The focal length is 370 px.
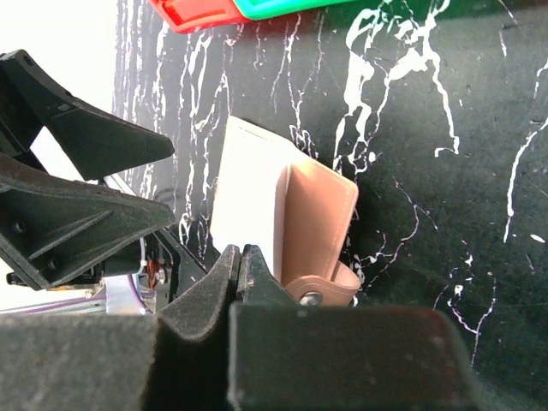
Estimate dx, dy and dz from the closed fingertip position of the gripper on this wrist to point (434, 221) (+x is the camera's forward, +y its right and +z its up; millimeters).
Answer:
(13, 82, 12)

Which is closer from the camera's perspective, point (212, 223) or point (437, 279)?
point (437, 279)

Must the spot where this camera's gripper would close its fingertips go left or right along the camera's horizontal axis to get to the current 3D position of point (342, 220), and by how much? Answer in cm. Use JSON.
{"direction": "right", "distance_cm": 4.7}

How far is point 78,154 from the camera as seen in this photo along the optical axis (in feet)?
0.89

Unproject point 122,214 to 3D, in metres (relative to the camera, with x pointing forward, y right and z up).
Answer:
(0.204, -0.085, -0.005)

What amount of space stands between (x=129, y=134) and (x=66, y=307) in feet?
1.69

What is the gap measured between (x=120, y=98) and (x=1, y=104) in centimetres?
40.4

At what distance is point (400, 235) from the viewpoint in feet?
0.58

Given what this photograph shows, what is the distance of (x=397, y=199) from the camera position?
17.6 cm

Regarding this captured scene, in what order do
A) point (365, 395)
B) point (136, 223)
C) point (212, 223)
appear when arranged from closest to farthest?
1. point (365, 395)
2. point (136, 223)
3. point (212, 223)

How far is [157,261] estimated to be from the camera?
0.46 meters

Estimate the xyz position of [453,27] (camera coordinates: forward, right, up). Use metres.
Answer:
(0.152, 0.073, 0.072)

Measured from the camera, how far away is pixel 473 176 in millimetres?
148

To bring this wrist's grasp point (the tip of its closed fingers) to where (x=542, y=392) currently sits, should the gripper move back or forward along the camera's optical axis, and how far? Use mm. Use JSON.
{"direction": "back", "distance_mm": 19}

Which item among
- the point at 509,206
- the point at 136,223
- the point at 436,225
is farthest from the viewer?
the point at 136,223

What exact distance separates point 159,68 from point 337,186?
338mm

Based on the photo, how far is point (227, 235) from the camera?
28.9 cm

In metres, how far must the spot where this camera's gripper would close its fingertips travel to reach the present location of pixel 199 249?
0.22

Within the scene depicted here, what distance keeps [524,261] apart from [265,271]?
0.311ft

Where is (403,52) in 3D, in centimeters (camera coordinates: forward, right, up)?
(17.2, 5.9, 7.0)

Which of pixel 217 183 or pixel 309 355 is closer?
pixel 309 355

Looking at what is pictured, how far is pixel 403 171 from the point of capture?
0.17 meters

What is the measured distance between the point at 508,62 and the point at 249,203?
169 millimetres

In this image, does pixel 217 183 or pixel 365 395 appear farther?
pixel 217 183

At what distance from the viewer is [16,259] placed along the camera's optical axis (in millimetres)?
188

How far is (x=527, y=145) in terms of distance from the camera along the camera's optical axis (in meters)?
0.13
